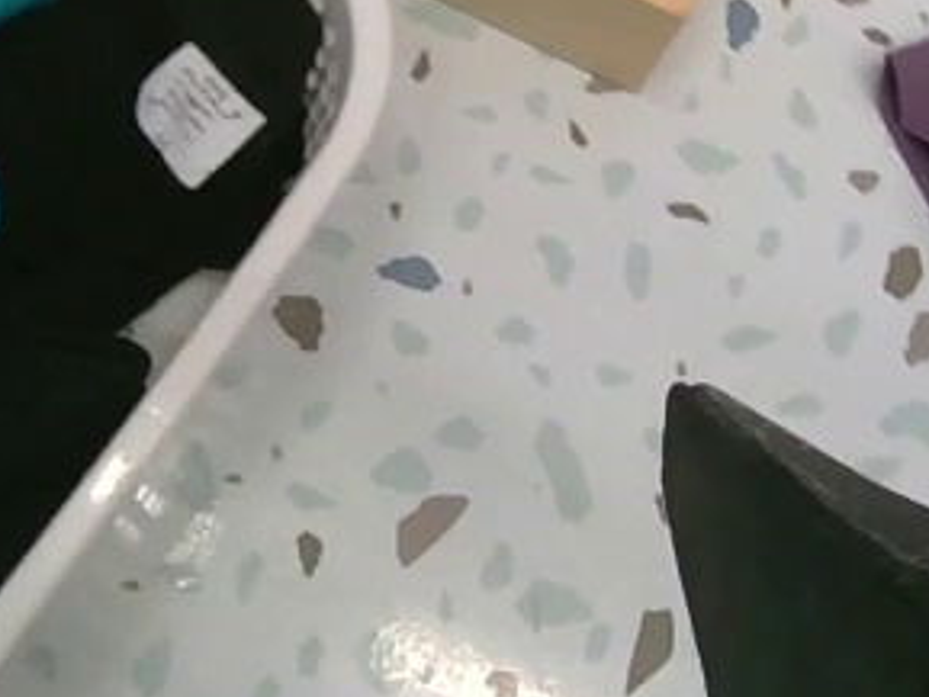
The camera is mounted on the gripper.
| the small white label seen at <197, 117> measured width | 2.9cm |
